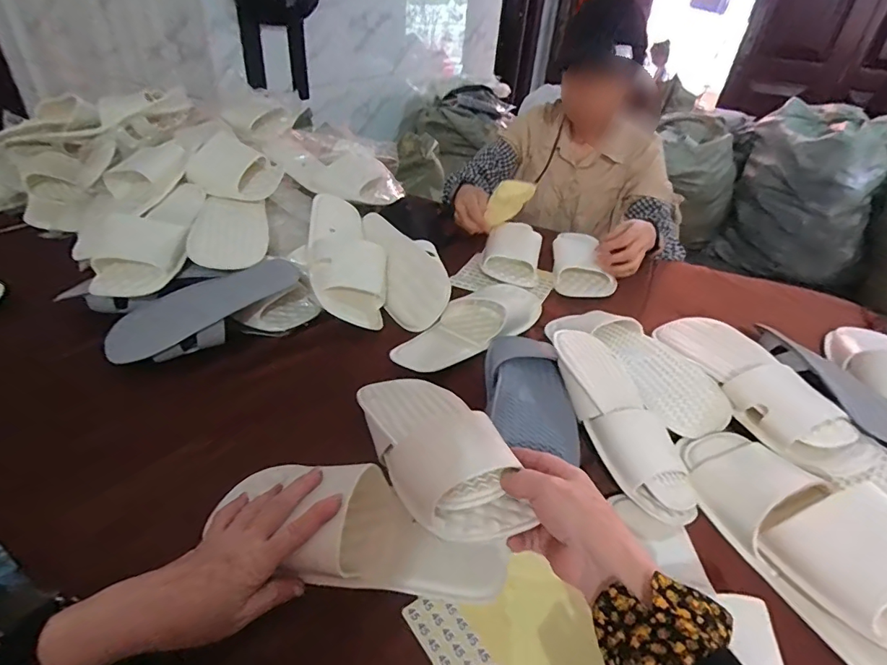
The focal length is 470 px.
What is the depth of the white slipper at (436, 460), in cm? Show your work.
Opposite edges: (404, 378), (492, 541)
True size across the line of sight ≈ 17.9 cm
Size in the image = √((492 - 404)² + (541 - 378)²) = 185 px
Depth = focal length · true size / size in the image = 470 · 17.9 / 185 = 45.5 cm
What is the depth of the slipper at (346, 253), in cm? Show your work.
Opposite edges: (345, 201), (345, 322)
True size across the line of sight ≈ 19.3 cm
Size in the image = 322 - 201 = 121 px
Depth = focal length · true size / size in the image = 470 · 19.3 / 121 = 75.0 cm
